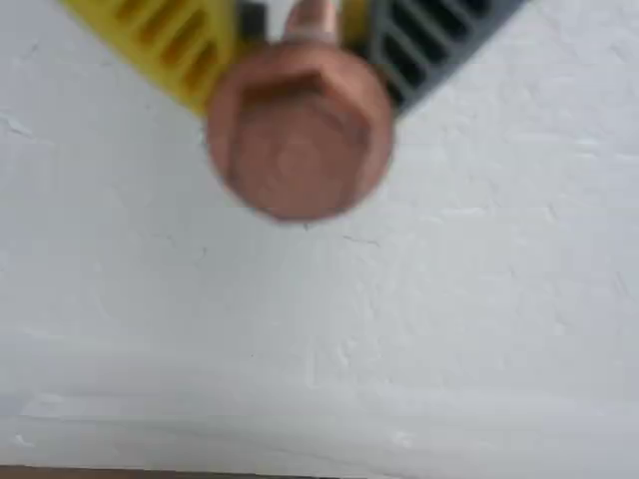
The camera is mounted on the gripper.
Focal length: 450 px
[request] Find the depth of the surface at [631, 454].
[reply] 7.5 inches
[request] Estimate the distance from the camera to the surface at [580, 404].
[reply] 7.9 inches
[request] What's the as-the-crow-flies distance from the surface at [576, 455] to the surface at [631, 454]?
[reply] 0.9 inches
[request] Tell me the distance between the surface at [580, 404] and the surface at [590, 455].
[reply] 0.8 inches
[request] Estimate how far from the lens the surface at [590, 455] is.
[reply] 7.6 inches
